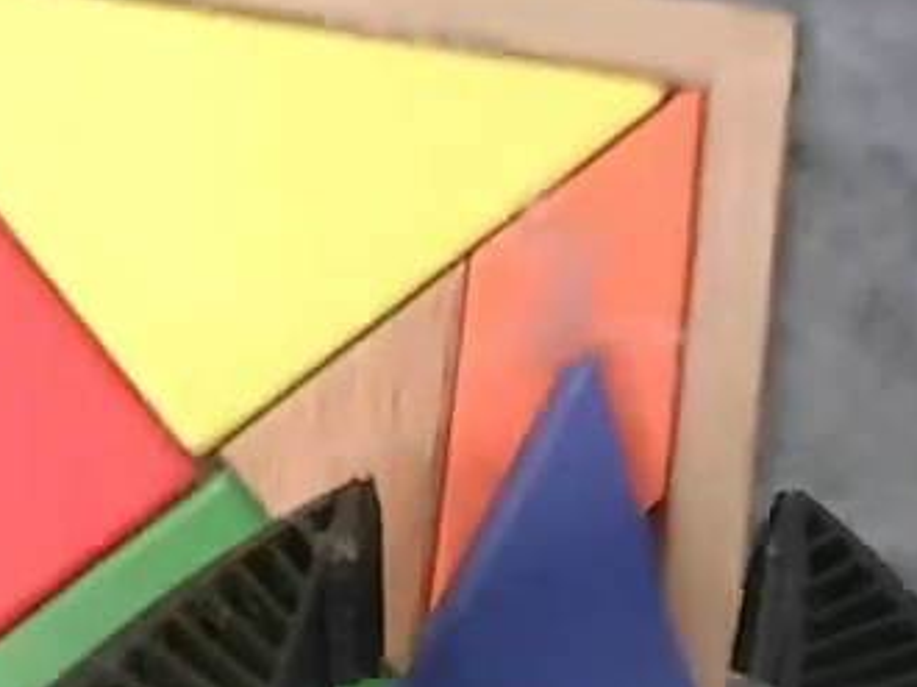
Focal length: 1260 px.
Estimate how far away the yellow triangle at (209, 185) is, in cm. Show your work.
Real size ≈ 4.9 cm
Edges: (171, 431), (236, 16)
Apparent size = √((236 - 171)² + (431 - 16)²) = 420 px
Depth = focal length · real size / apparent size = 1260 · 4.9 / 420 = 14.7 cm
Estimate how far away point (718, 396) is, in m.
0.153
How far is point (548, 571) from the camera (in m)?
0.140
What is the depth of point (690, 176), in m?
0.154
